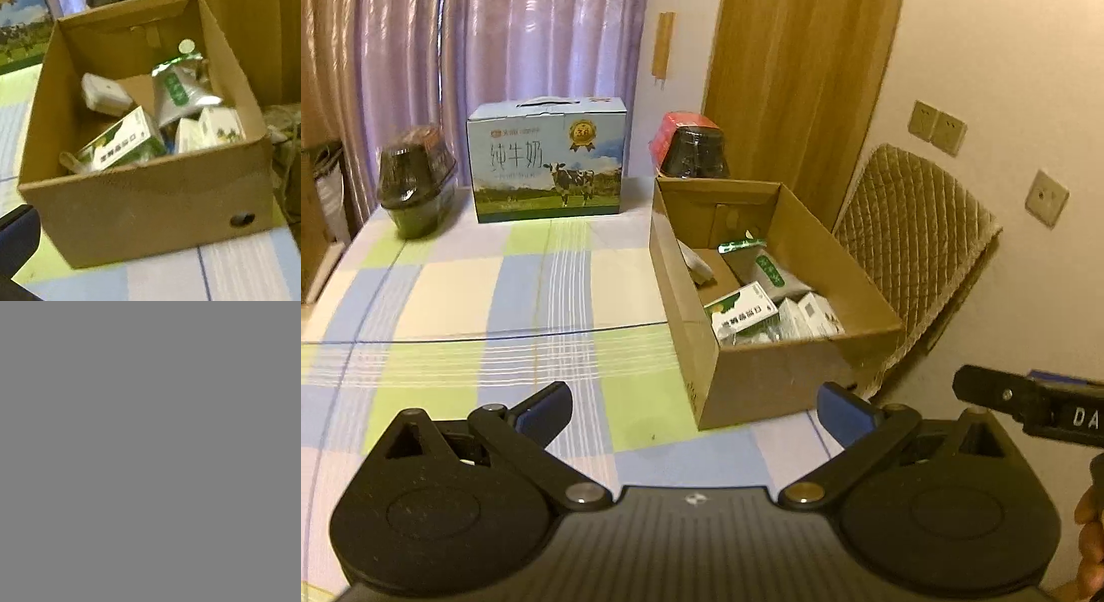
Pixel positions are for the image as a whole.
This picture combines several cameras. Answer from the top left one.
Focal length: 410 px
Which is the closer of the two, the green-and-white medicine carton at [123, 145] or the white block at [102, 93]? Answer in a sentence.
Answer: Of the green-and-white medicine carton at [123, 145] and the white block at [102, 93], the lower depth value goes to the green-and-white medicine carton.
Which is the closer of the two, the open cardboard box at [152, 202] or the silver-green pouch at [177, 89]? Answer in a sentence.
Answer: Of the open cardboard box at [152, 202] and the silver-green pouch at [177, 89], the lower depth value goes to the open cardboard box.
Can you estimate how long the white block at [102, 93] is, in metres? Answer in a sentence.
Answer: The physical length of the white block at [102, 93] comes to roughly 0.084m.
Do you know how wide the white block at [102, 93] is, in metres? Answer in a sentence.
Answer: From the image, the width of the white block at [102, 93] is estimated at 0.050m.
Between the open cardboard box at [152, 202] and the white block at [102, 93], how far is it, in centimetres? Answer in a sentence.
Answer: The white block at [102, 93] and the open cardboard box at [152, 202] sit about 24.5cm from each other.
